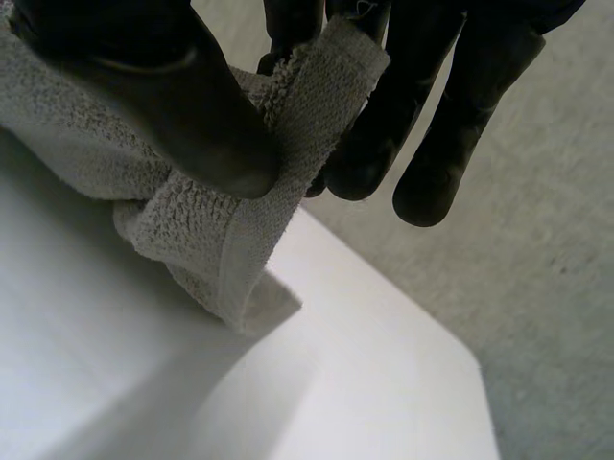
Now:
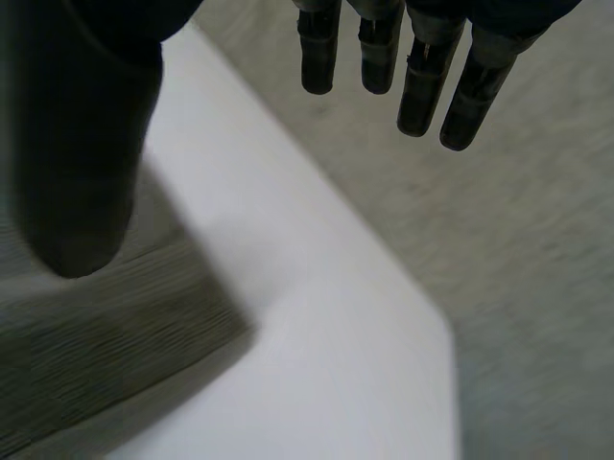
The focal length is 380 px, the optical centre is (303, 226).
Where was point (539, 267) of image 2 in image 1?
[546, 284]
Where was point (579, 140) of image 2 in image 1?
[551, 163]
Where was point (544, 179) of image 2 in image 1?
[529, 202]
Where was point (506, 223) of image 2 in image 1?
[504, 247]
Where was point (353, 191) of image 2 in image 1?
[359, 239]
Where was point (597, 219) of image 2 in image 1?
[587, 231]
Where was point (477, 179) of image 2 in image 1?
[469, 211]
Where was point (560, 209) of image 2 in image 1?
[551, 226]
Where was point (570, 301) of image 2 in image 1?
[584, 312]
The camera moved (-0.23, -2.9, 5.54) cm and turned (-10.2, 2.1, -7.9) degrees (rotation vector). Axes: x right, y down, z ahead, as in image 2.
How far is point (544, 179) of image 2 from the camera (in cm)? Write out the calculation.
In image 1: (529, 202)
Lens distortion: small
Corrected for the turn = (529, 202) rotated by (10.2, -2.1, 7.9) degrees = (521, 165)
Shift in x = 521 - 544 = -23 px
Pixels from centre = 521 - 303 = 218 px
Depth = (focal length * move right - pixels from centre * move ahead) / shift = (380 * (-0.23) - 218 * 5.54) / (-23) = (-87.4 - 1207.72) / (-23) = -1295.12 / (-23) = 56.3 cm
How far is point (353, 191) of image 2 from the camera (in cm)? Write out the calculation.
In image 1: (359, 239)
Lens distortion: small
Corrected for the turn = (359, 239) rotated by (10.2, -2.1, 7.9) degrees = (348, 178)
Shift in y = 178 - 191 = -13 px
Pixels from centre = 178 - 226 = -48 px
Depth = (focal length * move down - pixels from centre * move ahead) / shift = (380 * (-2.9) - (-48) * 5.54) / (-13) = (-1102 - (-265.92)) / (-13) = -836.08 / (-13) = 64.3 cm
